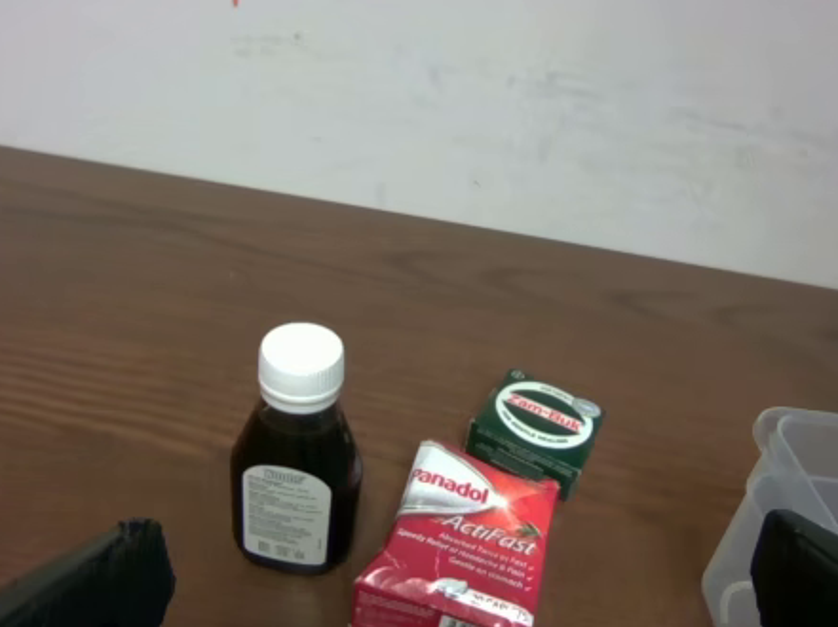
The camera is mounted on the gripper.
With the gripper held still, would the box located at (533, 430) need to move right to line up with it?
nope
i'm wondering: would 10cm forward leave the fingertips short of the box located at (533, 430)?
yep
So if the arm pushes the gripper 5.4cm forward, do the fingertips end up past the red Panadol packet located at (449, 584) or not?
nope
